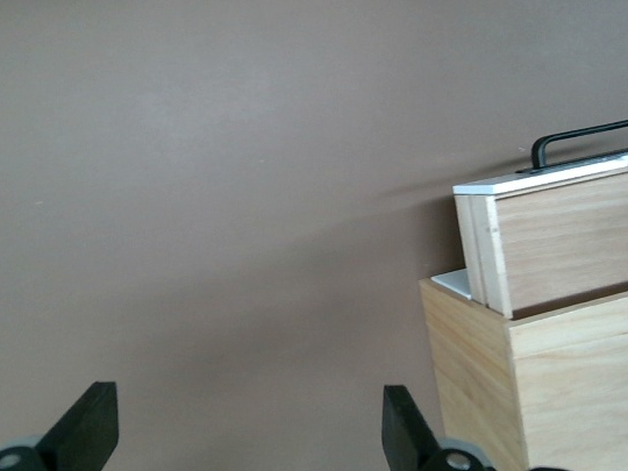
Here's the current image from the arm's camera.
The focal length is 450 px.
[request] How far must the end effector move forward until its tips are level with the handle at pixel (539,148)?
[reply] The handle at pixel (539,148): 30.8 cm.
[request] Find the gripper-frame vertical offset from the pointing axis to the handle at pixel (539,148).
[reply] Go 11.3 cm up.
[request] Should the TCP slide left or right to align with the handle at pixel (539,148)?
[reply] Hmm, right.
